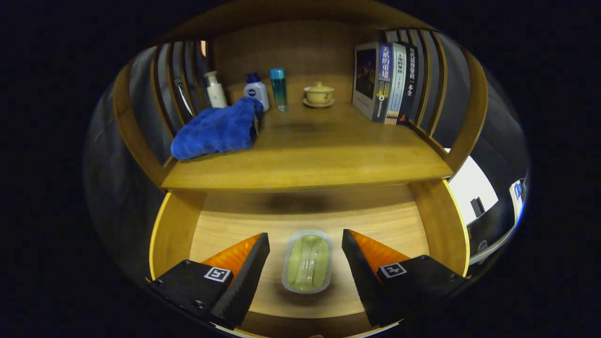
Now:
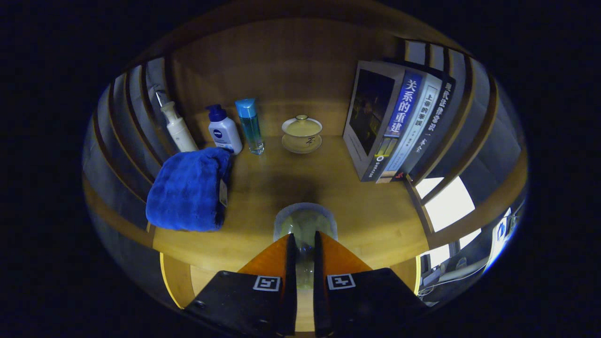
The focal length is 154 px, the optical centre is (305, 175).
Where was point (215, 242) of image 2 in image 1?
[241, 161]
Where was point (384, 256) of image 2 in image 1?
[409, 167]
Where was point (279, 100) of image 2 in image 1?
[300, 74]
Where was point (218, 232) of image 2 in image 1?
[247, 151]
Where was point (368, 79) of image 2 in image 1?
[362, 55]
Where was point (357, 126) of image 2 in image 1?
[361, 87]
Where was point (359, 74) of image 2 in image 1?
[356, 54]
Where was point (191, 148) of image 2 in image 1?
[225, 106]
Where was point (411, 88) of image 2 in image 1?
[386, 50]
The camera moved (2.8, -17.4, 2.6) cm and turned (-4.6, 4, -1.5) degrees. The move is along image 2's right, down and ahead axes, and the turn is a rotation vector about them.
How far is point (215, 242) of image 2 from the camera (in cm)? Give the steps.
Same point in image 1: (241, 161)
Lens distortion: too large to triangulate
Estimated depth ≈ 19.6 cm
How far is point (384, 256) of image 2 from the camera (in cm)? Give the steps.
Same point in image 1: (409, 167)
Lens distortion: too large to triangulate
Estimated depth ≈ 18.6 cm
